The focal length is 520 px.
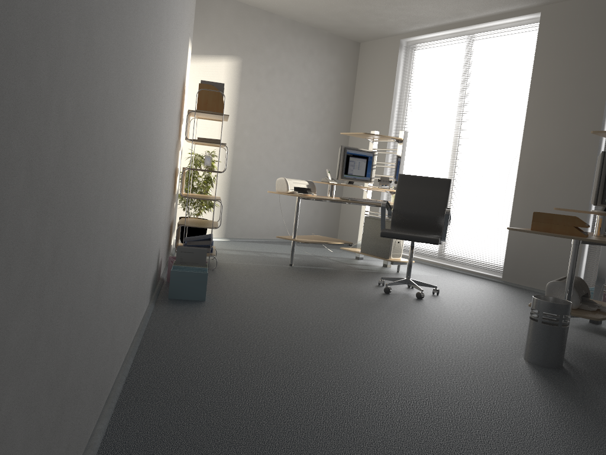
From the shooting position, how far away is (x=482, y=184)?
6.14m

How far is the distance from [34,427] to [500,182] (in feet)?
19.3

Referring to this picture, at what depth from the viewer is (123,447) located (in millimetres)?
1631

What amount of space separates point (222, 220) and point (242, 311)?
11.6ft

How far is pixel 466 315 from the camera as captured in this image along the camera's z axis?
401cm

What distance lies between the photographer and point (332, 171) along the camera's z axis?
25.5 ft

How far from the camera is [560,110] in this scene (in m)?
5.36

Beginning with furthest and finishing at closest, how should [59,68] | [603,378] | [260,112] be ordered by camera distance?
[260,112] > [603,378] > [59,68]

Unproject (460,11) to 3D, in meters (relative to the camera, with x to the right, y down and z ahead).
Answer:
(1.80, -2.47, 6.00)

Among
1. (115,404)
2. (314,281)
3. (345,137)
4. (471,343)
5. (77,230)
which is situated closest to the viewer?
(77,230)

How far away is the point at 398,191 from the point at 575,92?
2126 mm

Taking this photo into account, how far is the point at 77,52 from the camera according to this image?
1.06m

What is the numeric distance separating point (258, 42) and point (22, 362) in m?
6.41

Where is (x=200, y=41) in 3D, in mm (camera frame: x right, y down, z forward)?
(-1227, -2218, 6273)

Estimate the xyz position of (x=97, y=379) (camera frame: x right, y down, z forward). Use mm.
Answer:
(-644, 475, 1643)

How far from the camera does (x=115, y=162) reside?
1604mm

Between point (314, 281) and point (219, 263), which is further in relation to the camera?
point (219, 263)

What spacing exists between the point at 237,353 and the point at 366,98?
227 inches

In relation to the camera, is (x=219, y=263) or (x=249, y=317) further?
(x=219, y=263)

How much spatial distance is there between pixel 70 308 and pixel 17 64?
0.63m

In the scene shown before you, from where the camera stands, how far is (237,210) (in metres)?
6.90

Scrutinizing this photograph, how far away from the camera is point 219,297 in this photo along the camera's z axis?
3698mm

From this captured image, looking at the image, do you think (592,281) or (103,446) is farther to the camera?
(592,281)
